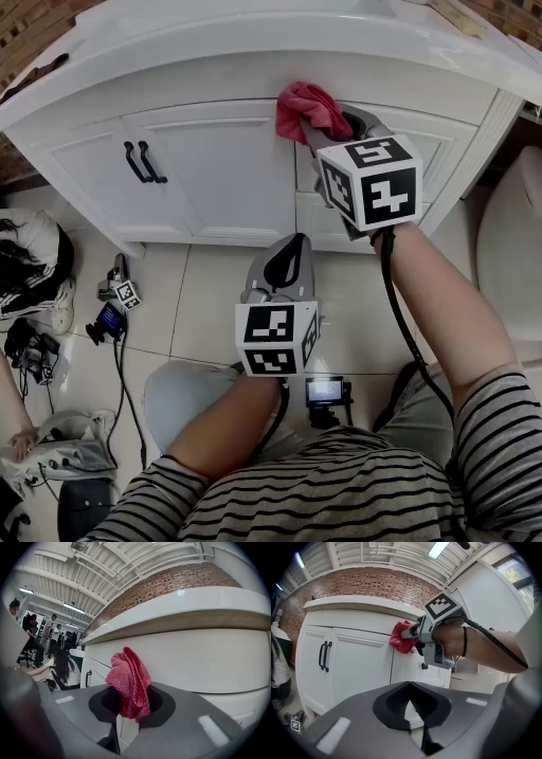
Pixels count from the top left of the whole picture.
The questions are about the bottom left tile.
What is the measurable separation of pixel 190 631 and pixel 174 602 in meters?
0.051

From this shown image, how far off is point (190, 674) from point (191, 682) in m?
0.011

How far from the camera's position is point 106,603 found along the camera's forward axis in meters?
2.321

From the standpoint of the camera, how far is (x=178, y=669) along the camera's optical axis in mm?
83

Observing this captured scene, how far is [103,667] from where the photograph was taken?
22.5 cm

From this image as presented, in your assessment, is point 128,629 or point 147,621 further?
point 128,629

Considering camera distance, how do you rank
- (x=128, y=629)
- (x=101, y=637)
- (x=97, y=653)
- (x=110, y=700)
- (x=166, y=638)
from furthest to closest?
1. (x=97, y=653)
2. (x=101, y=637)
3. (x=128, y=629)
4. (x=166, y=638)
5. (x=110, y=700)

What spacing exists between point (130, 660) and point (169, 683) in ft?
0.236

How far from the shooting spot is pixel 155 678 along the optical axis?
0.102m

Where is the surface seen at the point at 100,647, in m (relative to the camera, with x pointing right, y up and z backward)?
(-0.168, 0.011, -0.290)

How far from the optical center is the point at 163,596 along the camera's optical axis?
80 millimetres

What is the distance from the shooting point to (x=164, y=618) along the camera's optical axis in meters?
0.081

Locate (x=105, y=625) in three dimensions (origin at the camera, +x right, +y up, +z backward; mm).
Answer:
(-98, 80, -196)

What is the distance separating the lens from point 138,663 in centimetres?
8.4

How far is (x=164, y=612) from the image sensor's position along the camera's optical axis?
0.075 m

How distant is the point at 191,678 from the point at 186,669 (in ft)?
0.052
